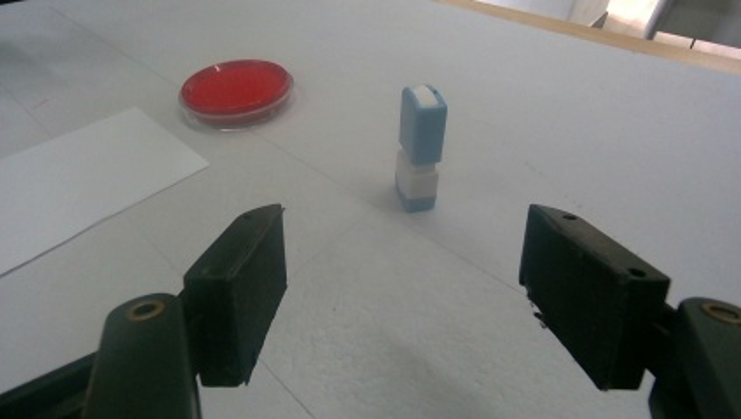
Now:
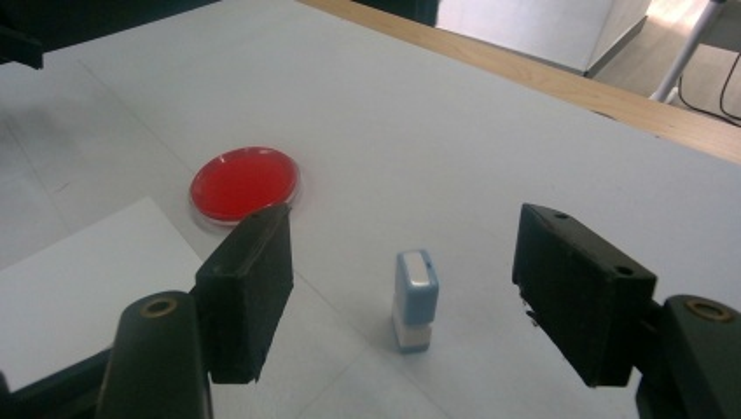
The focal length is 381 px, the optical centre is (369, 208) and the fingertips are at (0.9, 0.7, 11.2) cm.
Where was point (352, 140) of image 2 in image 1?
[343, 59]
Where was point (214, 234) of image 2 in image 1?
[205, 133]
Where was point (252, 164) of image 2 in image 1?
[245, 72]
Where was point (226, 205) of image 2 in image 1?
[219, 104]
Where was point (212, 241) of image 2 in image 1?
[204, 137]
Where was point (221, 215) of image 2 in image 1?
[214, 113]
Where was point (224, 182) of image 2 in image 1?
[217, 86]
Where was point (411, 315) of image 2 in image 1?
[418, 153]
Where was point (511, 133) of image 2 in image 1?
[499, 52]
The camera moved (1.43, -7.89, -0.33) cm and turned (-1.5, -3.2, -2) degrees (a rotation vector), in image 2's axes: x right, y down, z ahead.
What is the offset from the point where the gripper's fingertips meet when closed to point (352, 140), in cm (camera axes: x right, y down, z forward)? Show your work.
Same point in image 1: (343, 59)
Lens distortion: small
Corrected for the turn = (343, 59) rotated by (1.5, 3.2, 2) degrees = (370, 47)
Parallax in y = 47 − 140 = -93 px
Pixels from centre = 47 − 208 = -161 px
Depth = (focal length × move down − pixels from centre × move ahead) / parallax = (381 × (-7.89) − (-161) × (-0.33)) / (-93) = (-3006.09 − 53.13) / (-93) = -3059.22 / (-93) = 32.9 cm
Right of the camera = (x − centre x) × depth / focal length = (352 − 369) × 32.9 / 381 = -1.5 cm
Down from the camera = (y − centre y) × depth / focal length = (140 − 208) × 32.9 / 381 = -5.9 cm
From the fingertips = (right, down, depth) − fingertips = (-1.5, -5.9, 32.9) − (0.9, 0.7, 11.2) = (-2.4, -6.6, 21.7) cm
Is that point where the fingertips would close? no
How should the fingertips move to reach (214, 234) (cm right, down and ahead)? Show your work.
Same point in image 1: (205, 133)
Lens distortion: small
Corrected for the turn = (205, 133) rotated by (1.5, 3.2, 2) degrees = (232, 119)
Parallax in y = 119 − 234 = -115 px
Pixels from centre = 119 − 208 = -89 px
Depth = (focal length × move down − pixels from centre × move ahead) / parallax = (381 × (-7.89) − (-89) × (-0.33)) / (-115) = (-3006.09 − 29.37) / (-115) = -3035.46 / (-115) = 26.4 cm
Right of the camera = (x − centre x) × depth / focal length = (214 − 369) × 26.4 / 381 = -10.7 cm
Down from the camera = (y − centre y) × depth / focal length = (234 − 208) × 26.4 / 381 = 1.8 cm
From the fingertips = (right, down, depth) − fingertips = (-10.7, 1.8, 26.4) − (0.9, 0.7, 11.2) = (-11.6, 1.1, 15.2) cm
Is that point where the fingertips would close? no
